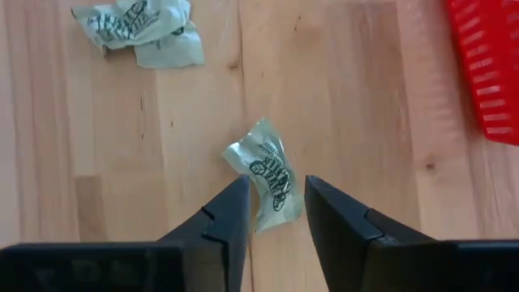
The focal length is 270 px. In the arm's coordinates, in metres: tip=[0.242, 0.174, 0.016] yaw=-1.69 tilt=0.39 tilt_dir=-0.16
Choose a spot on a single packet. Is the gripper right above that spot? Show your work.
Single packet: pixel (263, 169)
Spot straight below the gripper: (279, 184)
Gap right in the picture ≈ -0.007 m
Gap up in the picture ≈ 0.007 m
Picture right, in the arm's axes = (cos(yaw), sin(yaw)) = (cos(-1.69), sin(-1.69)) = (-0.119, -0.993)
Picture up, in the arm's axes = (-sin(yaw), cos(yaw)) = (0.993, -0.119)
Move = gap right × picture right + gap up × picture up = -0.007 × (-0.119, -0.993) + 0.007 × (0.993, -0.119) = (0.008, 0.006) m
New position = tip + move = (0.242, 0.174) + (0.008, 0.006) = (0.250, 0.180) m
Length of the move = √(0.008² + 0.006²) = 0.010 m
Lined up (within 0.02 m)? 0.010 < 0.02, so yes
